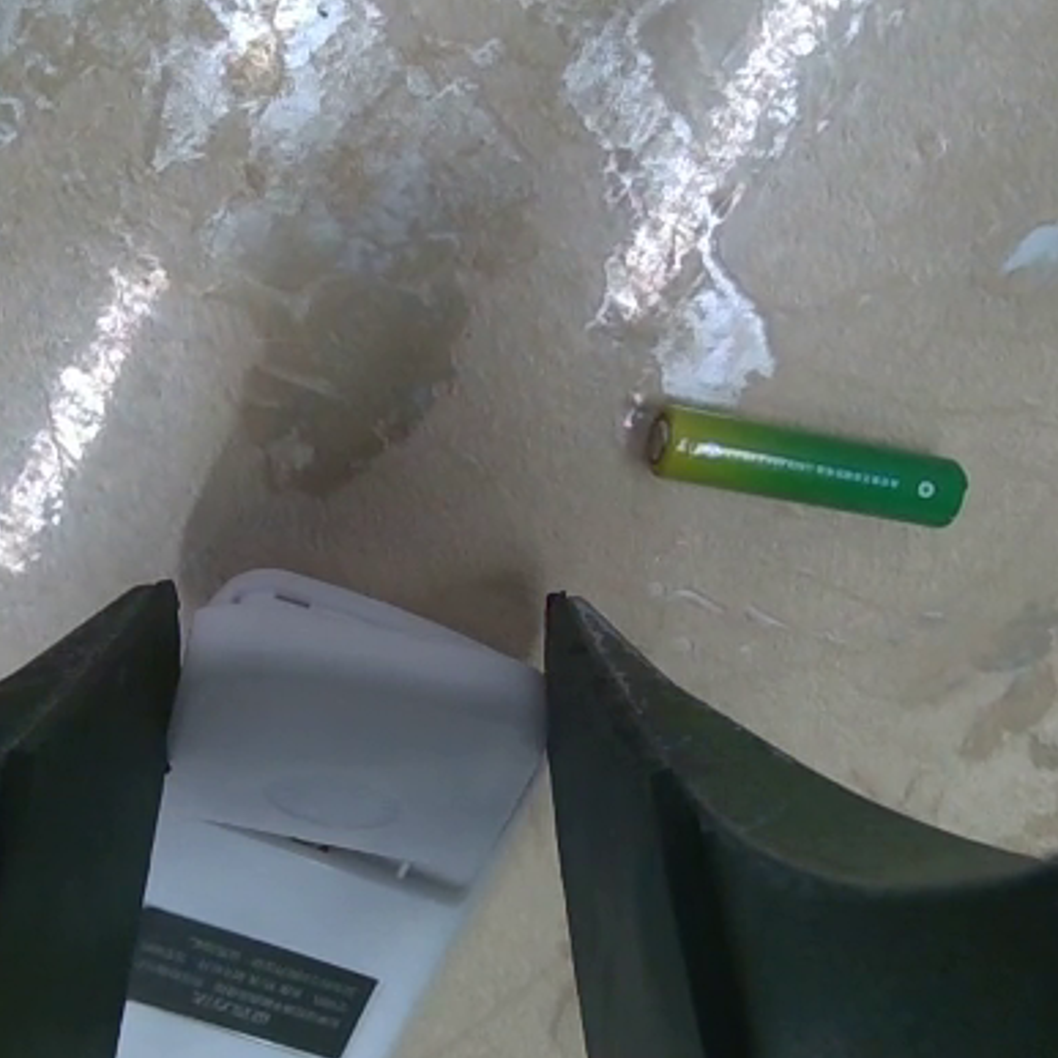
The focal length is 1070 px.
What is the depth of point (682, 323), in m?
0.15
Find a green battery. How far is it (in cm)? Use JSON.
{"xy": [695, 446], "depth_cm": 14.5}
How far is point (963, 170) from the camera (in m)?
0.14
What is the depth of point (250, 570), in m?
0.16
